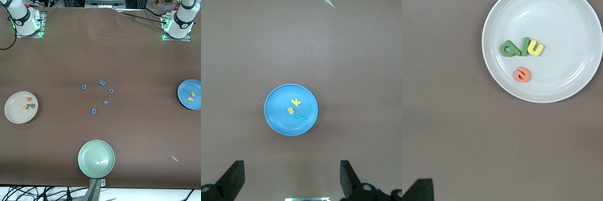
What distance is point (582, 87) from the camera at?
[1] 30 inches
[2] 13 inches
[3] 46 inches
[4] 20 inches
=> 4
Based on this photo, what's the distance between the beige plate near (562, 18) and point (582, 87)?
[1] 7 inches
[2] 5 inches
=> 2
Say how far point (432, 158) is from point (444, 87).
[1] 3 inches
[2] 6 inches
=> 2
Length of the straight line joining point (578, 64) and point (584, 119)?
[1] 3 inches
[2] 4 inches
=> 2
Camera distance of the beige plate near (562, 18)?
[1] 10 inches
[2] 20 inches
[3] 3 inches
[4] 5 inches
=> 2
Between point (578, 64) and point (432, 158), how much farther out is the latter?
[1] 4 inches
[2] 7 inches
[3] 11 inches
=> 1
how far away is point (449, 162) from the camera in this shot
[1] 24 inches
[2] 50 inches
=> 1
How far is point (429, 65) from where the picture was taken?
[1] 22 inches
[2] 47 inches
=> 1
